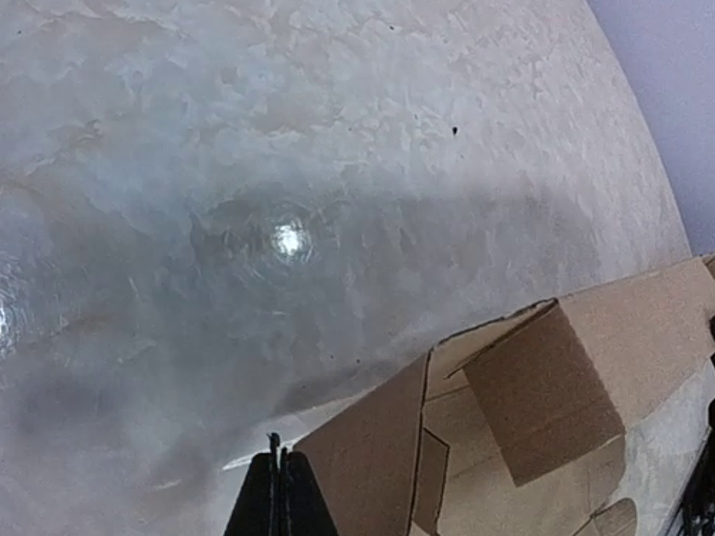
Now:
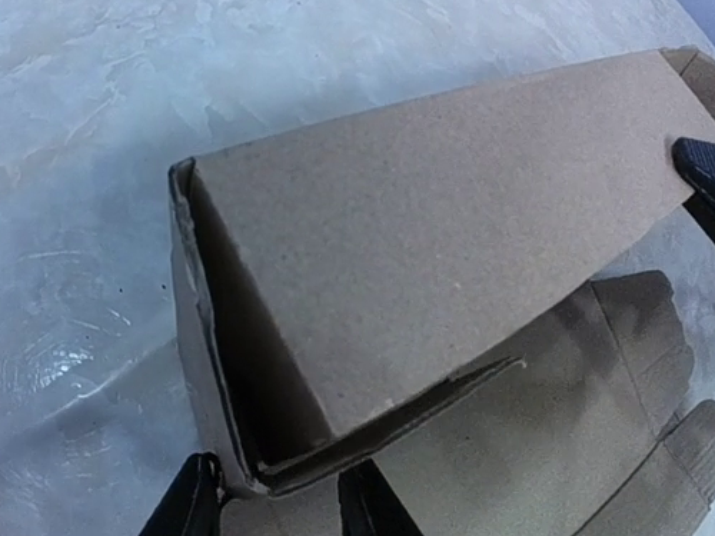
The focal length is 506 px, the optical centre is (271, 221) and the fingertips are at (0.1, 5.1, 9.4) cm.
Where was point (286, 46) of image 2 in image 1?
[451, 193]
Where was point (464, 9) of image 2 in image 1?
[550, 191]
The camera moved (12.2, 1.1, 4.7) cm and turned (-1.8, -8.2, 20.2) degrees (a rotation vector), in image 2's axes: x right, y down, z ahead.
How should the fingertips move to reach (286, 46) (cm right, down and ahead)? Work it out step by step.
In image 1: (451, 193)
Lens distortion: small
With the camera's turn undone = (451, 193) rotated by (1.8, 8.2, -20.2) degrees = (511, 97)
Parallax in x = 511 - 286 = 225 px
Pixels from centre = 511 - 271 = 240 px
Depth = (focal length × move right - pixels from centre × move ahead) / parallax = (506 × 12.2 - 240 × 4.7) / 225 = (6173.2 - 1128) / 225 = 5045.2 / 225 = 22.4 cm
Right of the camera ≈ 0.7 cm
Down from the camera ≈ -8.1 cm
Offset = (right, down, depth) - fingertips = (0.7, -8.1, 22.4) - (0.1, 5.1, 9.4) = (0.6, -13.2, 13.0) cm
If I closed now, would that point be between the fingertips? no
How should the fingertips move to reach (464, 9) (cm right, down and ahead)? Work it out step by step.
In image 1: (550, 191)
Lens distortion: too large to triangulate
Depth ≈ 25.9 cm
Right of the camera ≈ 11.0 cm
Down from the camera ≈ -12.2 cm
Offset = (right, down, depth) - fingertips = (11.0, -12.2, 25.9) - (0.1, 5.1, 9.4) = (10.9, -17.3, 16.5) cm
If I closed now, would that point be between the fingertips? no
